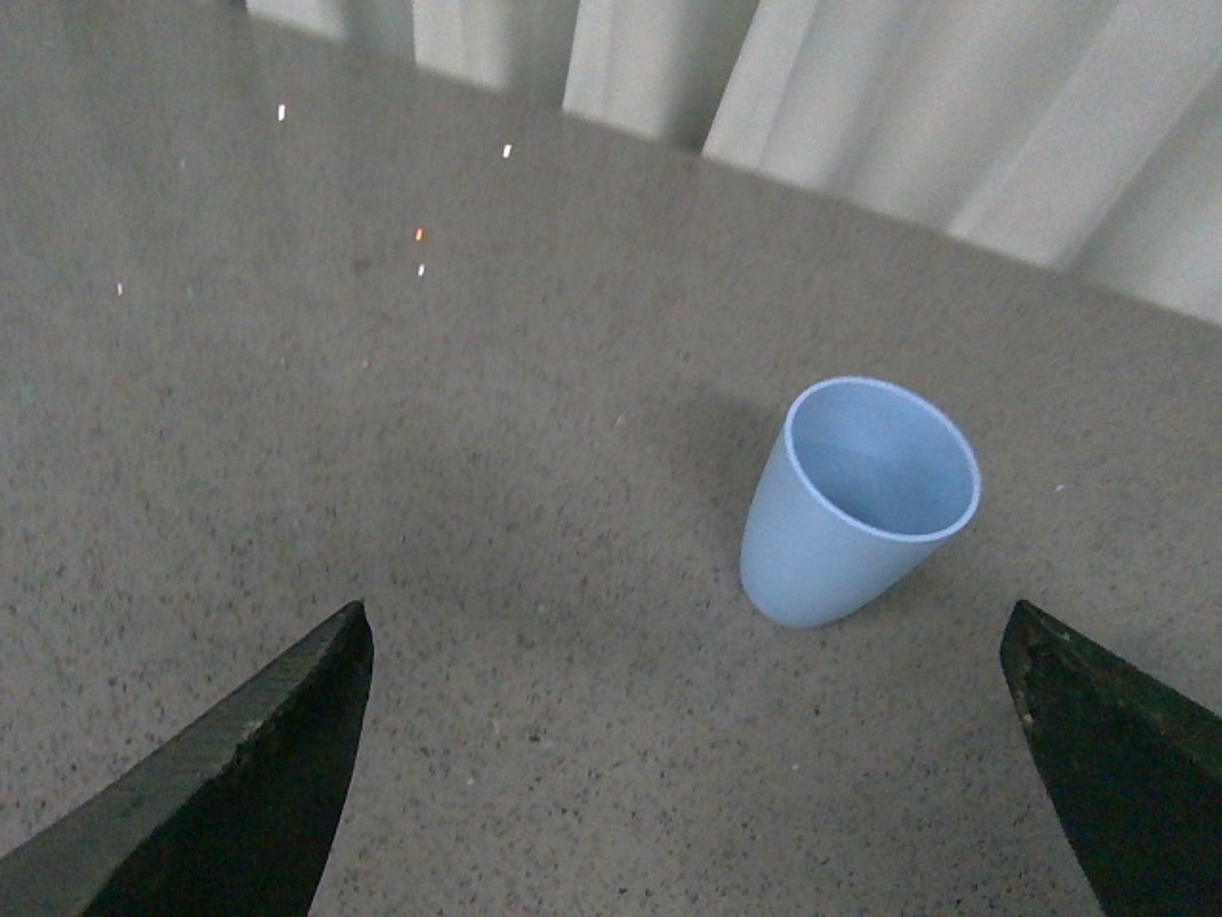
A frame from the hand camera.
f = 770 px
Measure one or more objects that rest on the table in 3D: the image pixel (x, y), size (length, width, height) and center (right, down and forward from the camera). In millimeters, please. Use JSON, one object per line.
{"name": "light blue cup", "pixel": [863, 480], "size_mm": [79, 76, 102], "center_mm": [97, 28, 328]}

